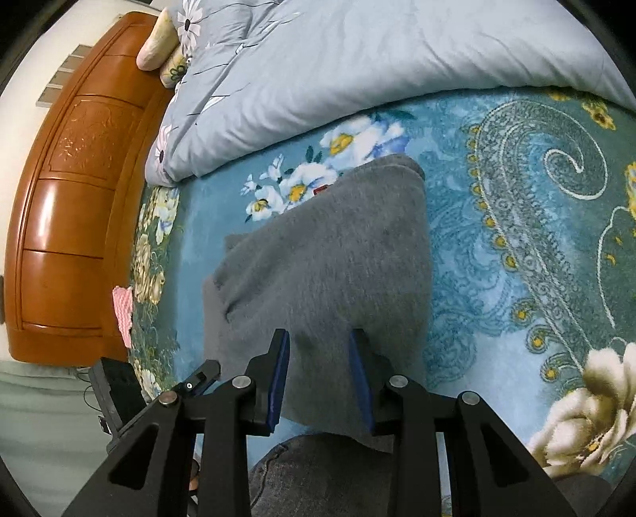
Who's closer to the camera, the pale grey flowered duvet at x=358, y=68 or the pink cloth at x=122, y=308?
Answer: the pale grey flowered duvet
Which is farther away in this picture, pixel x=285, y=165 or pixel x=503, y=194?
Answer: pixel x=285, y=165
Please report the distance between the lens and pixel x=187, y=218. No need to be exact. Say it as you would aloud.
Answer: four hundred forty millimetres
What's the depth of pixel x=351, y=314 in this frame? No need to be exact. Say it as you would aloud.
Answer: one hundred thirty-five millimetres
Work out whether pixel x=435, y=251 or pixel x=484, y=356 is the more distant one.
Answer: pixel x=435, y=251
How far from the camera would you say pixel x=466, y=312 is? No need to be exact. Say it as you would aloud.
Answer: one hundred fifty-four millimetres
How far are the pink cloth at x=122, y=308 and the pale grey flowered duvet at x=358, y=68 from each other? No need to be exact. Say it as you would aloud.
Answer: nine hundred thirty-two millimetres
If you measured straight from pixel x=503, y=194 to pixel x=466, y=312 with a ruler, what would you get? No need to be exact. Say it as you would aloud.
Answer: ninety-six millimetres
